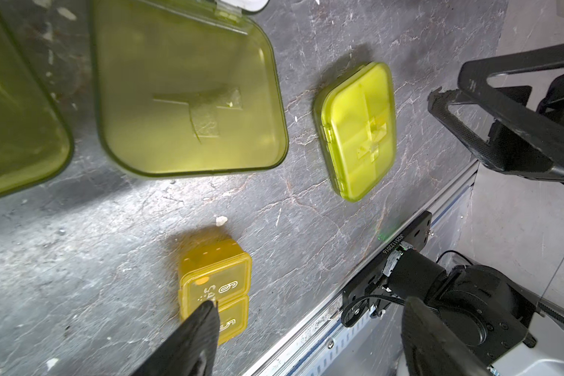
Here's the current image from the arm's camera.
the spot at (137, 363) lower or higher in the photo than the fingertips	Lower
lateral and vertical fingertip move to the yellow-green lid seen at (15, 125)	Left: 102 mm / up: 64 mm
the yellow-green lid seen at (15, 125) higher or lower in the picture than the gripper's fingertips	Higher
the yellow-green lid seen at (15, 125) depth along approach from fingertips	22 mm
